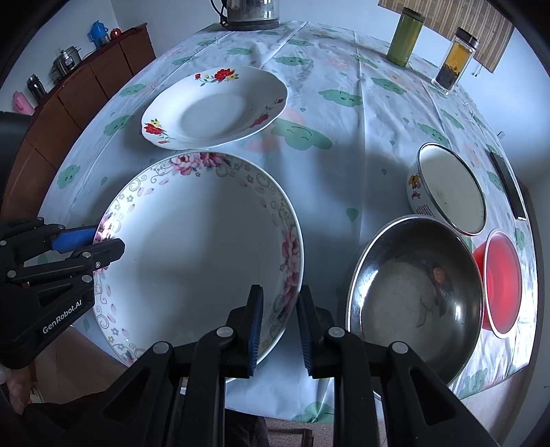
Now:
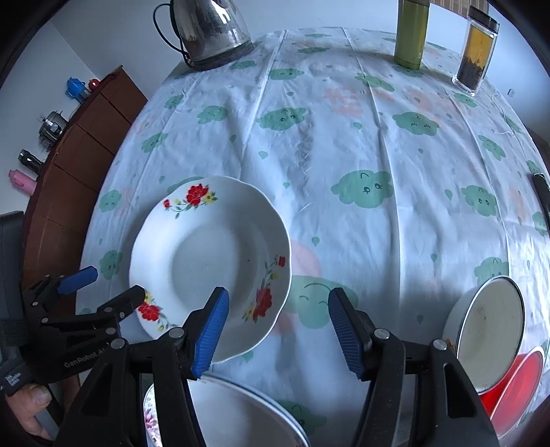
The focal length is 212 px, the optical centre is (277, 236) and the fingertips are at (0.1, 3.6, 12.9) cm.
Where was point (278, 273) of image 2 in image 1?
[275, 107]
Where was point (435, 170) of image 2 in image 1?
[397, 107]
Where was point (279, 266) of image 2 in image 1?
[277, 103]
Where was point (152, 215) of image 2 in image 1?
[178, 83]
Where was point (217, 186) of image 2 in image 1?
[241, 70]
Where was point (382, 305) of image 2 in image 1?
[351, 152]
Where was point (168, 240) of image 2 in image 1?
[185, 100]
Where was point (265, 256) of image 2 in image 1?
[266, 104]
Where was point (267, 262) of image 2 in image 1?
[268, 105]
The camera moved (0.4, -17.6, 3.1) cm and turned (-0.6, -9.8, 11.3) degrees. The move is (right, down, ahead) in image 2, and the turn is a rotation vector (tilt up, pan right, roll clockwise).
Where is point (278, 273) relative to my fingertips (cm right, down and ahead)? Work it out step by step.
Same point in image 1: (275, 107)
Lens distortion: too large to triangulate
Depth by eye ≈ 16.9 cm
Right of the camera = (x - centre x) * depth / focal length = (278 - 277) * 16.9 / 212 = 0.1 cm
Down from the camera = (y - centre y) * depth / focal length = (273 - 236) * 16.9 / 212 = 2.9 cm
Offset = (right, down, depth) - fingertips = (0.1, 2.9, 16.9) - (0.1, 3.6, 12.9) = (0.0, -0.7, 4.0) cm
Would the fingertips close on that exact spot? no
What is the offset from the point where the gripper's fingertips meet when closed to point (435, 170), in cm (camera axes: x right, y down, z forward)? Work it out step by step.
Same point in image 1: (397, 107)
Lens distortion: too large to triangulate
Depth by eye ≈ 19.1 cm
Right of the camera ≈ 18.9 cm
Down from the camera ≈ -8.0 cm
Offset = (right, down, depth) - fingertips = (18.9, -8.0, 19.1) - (0.1, 3.6, 12.9) = (18.8, -11.6, 6.2) cm
Would the fingertips close on that exact spot? no
